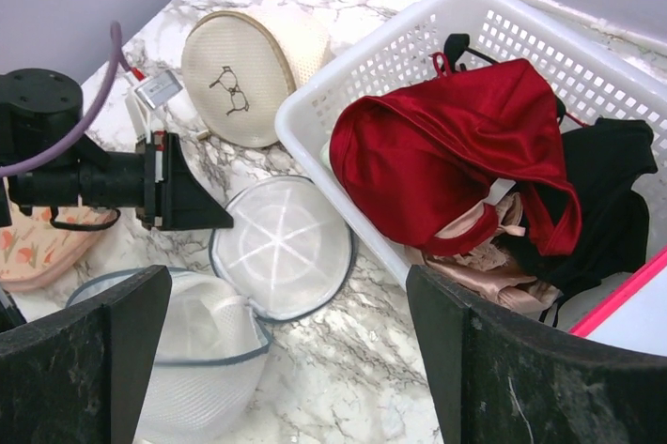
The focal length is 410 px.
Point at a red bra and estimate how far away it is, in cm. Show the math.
Position in the image: (460, 131)
Edges: (340, 183), (562, 154)
Size in the image = sqrt((562 - 340)**2 + (183 - 154)**2) = 224 px
Real size ~ 17.3 cm
Depth = focal length * real size / size in the image = 410 * 17.3 / 224 = 31.7 cm
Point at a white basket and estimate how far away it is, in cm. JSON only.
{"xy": [601, 87], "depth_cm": 35.4}
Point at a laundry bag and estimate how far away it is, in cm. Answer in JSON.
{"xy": [255, 50], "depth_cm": 44.7}
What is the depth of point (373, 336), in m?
0.404
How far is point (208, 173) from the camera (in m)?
0.530
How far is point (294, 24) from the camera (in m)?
0.464
